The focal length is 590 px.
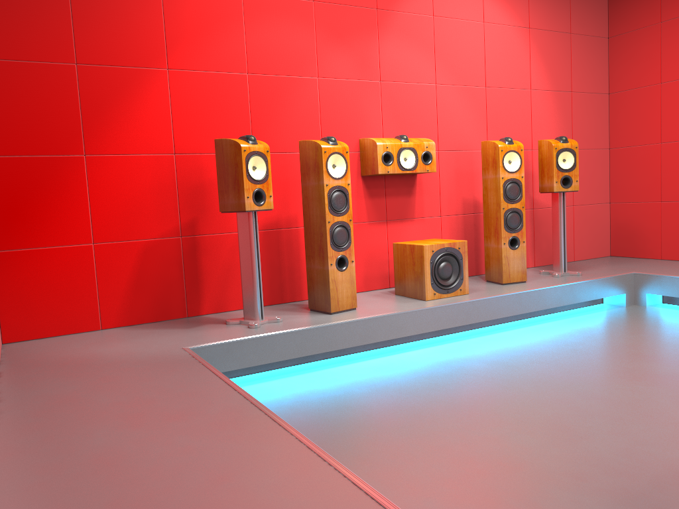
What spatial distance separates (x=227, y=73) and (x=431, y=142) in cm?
149

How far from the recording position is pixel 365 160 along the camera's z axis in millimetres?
4107

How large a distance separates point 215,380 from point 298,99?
7.30 feet

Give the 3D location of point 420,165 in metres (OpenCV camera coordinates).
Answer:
(0.57, -0.63, 4.14)

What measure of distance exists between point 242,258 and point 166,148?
0.83 meters

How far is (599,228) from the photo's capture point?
5.45 meters

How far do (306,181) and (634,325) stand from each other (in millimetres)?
2338

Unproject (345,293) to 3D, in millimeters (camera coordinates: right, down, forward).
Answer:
(34, 233, 3535)

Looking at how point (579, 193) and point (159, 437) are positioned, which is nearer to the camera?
point (159, 437)

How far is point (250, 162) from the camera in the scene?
3.19 meters

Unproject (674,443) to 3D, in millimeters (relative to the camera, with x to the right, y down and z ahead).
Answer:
(1195, 675, 2097)

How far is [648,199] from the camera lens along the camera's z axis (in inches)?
203

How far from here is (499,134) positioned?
4.78 metres

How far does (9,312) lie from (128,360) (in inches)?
38.1

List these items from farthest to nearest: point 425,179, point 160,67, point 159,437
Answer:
point 425,179 > point 160,67 > point 159,437

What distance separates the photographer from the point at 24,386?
2.37m

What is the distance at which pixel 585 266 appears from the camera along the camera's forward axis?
4972mm

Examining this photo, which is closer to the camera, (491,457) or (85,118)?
(491,457)

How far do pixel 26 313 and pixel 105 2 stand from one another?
1.79 metres

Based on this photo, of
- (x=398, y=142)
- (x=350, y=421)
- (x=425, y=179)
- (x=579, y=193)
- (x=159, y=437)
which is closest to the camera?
(x=159, y=437)

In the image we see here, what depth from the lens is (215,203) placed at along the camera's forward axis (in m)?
3.68

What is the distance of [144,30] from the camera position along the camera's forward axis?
341 cm

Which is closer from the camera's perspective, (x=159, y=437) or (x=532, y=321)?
(x=159, y=437)
